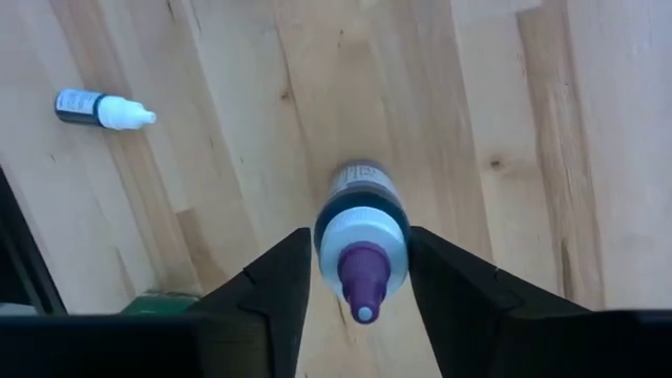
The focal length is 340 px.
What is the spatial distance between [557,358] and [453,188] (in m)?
0.15

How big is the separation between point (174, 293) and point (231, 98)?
0.13m

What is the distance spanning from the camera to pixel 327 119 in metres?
0.19

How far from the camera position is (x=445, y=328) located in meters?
0.08

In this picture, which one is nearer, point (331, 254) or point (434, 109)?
point (331, 254)

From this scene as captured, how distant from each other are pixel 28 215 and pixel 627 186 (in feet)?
1.16

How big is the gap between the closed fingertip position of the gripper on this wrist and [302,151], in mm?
95

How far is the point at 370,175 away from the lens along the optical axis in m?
0.15

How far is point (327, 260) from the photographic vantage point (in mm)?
95

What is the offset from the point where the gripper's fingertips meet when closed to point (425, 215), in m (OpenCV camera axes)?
(0.042, -0.003, 0.085)

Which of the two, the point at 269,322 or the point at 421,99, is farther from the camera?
the point at 421,99

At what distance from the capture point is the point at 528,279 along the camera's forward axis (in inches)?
7.83

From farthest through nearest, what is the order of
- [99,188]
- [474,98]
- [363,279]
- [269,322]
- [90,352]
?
[99,188], [474,98], [363,279], [269,322], [90,352]

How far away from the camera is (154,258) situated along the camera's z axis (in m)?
0.21

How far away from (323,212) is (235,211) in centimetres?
10.9

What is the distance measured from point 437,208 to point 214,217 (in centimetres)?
13.0

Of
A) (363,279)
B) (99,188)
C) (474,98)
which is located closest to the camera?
(363,279)

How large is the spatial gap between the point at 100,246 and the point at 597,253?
29.9cm

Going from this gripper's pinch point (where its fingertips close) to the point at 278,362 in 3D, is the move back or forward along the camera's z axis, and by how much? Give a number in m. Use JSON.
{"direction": "back", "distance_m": 0.039}

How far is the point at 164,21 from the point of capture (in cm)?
18.0

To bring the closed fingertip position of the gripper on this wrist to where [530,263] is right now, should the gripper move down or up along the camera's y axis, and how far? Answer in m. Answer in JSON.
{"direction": "down", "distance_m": 0.025}

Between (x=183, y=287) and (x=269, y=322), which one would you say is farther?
(x=183, y=287)

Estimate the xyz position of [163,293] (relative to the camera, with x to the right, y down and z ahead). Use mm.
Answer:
(-109, 67, 215)

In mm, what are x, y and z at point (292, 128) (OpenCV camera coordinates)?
(-23, -33, 188)

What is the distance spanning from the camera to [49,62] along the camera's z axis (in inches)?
7.42

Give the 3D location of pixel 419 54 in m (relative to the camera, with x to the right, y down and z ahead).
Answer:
(0.044, -0.070, 0.175)

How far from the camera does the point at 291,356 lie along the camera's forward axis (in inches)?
3.24
